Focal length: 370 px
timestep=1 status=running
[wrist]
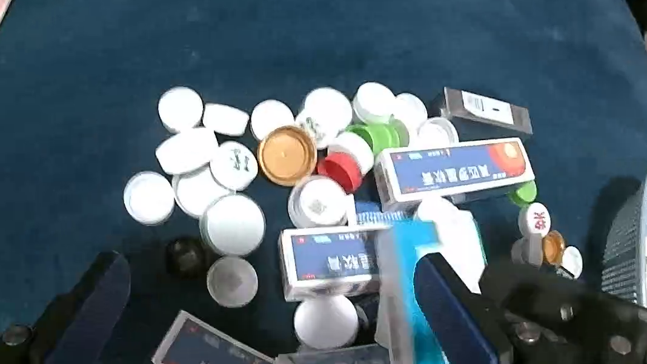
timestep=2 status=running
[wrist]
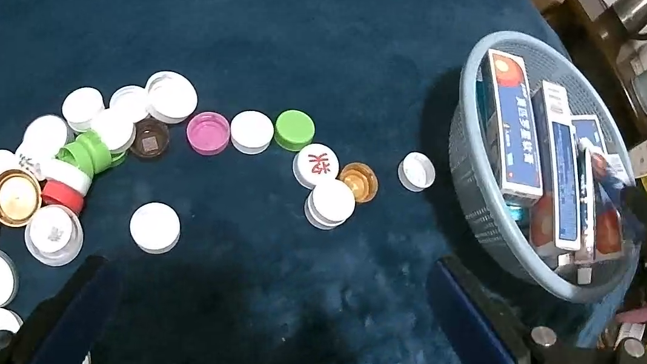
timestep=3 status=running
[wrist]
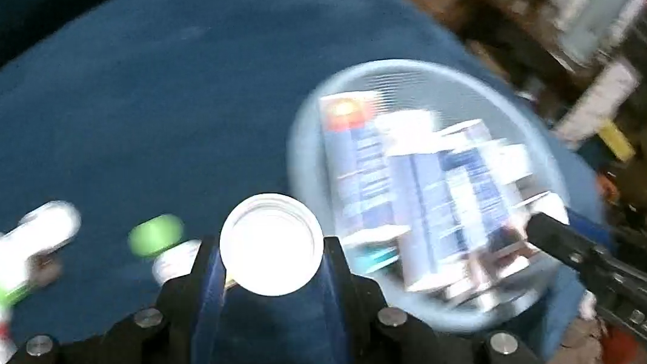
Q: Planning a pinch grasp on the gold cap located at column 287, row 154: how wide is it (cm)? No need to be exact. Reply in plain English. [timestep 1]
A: The physical width of the gold cap located at column 287, row 154 comes out to 4cm.
